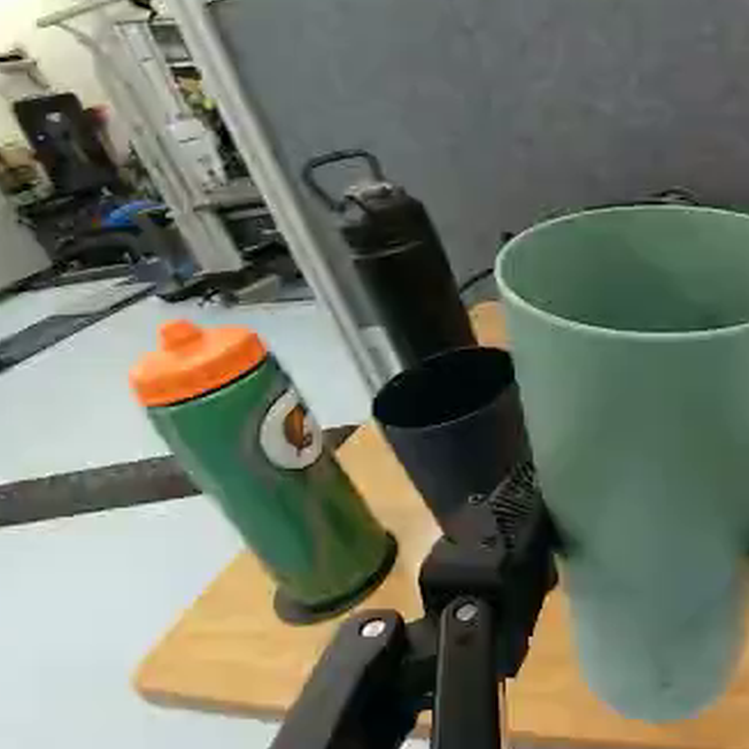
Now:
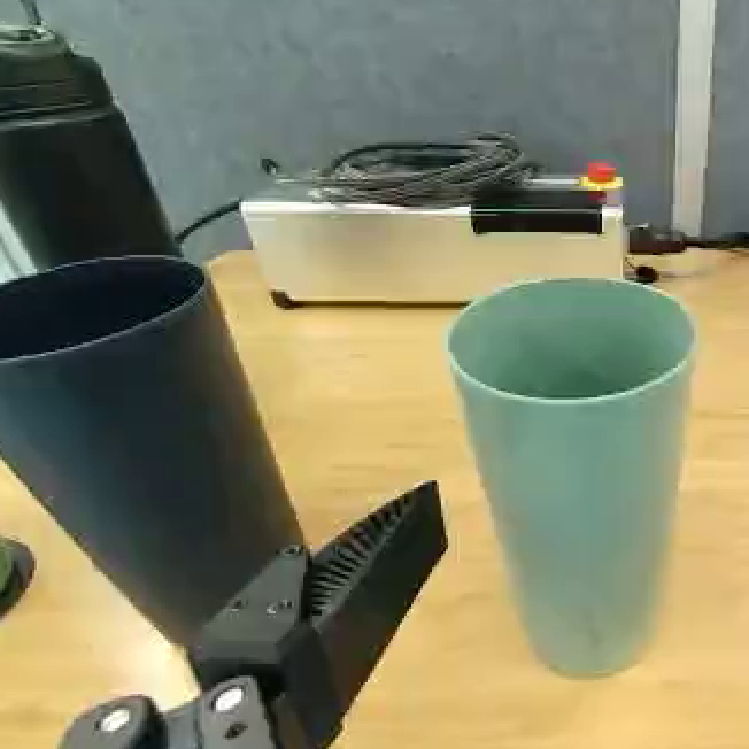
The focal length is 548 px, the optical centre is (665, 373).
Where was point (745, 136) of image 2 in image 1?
out of view
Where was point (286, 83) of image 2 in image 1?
[515, 170]
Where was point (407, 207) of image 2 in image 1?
hidden
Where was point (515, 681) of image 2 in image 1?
hidden
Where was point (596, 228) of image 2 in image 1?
out of view
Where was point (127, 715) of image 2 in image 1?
moved
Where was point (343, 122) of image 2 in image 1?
[556, 195]
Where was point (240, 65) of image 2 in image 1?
[483, 161]
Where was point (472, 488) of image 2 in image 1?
hidden
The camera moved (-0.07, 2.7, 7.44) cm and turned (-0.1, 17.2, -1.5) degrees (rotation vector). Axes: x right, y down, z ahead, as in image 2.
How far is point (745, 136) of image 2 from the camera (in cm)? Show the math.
Match in image 1: out of view, so can't triangulate
Depth by eye ≈ 67.6 cm
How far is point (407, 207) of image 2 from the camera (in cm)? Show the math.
Match in image 1: hidden, so can't triangulate
Depth by eye ≈ 49.7 cm
